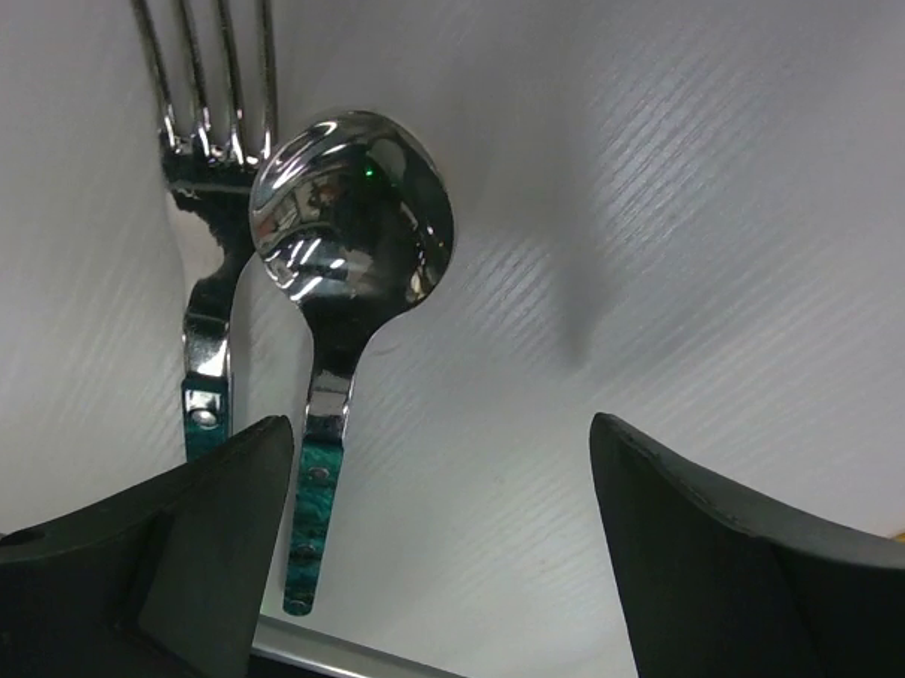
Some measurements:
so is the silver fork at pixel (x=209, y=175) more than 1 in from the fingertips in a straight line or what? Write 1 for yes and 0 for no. 1
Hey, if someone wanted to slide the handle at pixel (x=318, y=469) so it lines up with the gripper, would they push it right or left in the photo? Right.
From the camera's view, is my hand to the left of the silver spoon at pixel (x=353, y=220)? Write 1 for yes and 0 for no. 0
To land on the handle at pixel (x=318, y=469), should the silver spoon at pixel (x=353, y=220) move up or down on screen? Down.
